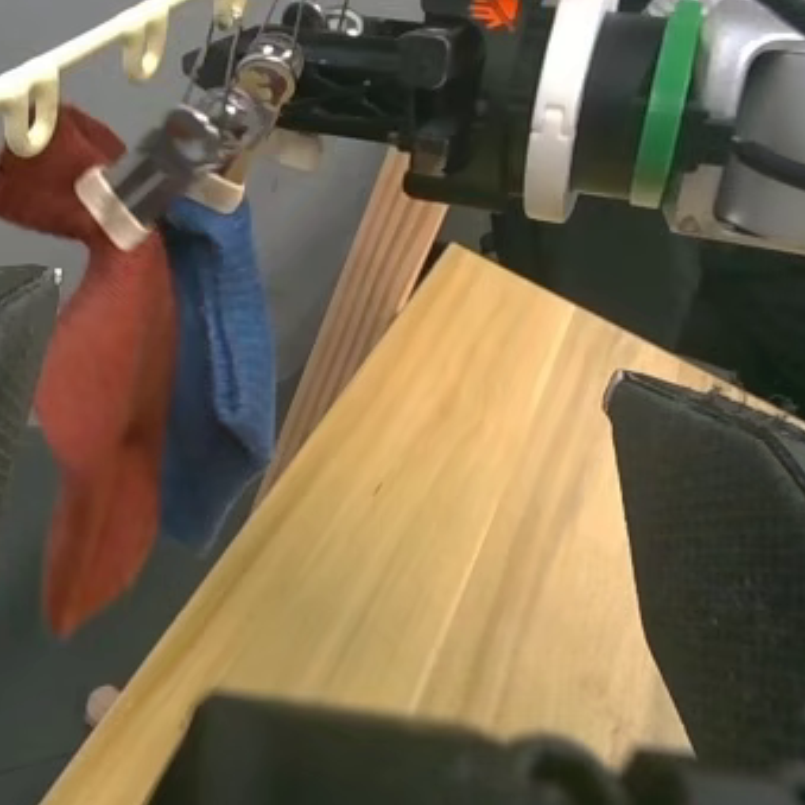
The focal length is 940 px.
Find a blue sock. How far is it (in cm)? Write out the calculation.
Location: (224, 371)
Edge pixels: (177, 373), (275, 374)
Size in pixels = sqrt((275 - 177)^2 + (374 - 373)^2) = 98 px
Real size: about 2.7 cm
Depth = focal length * real size / size in pixels = 940 * 2.7 / 98 = 25.9 cm
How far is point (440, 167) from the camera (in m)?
0.249
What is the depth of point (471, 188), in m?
0.255
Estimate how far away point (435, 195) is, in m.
0.260
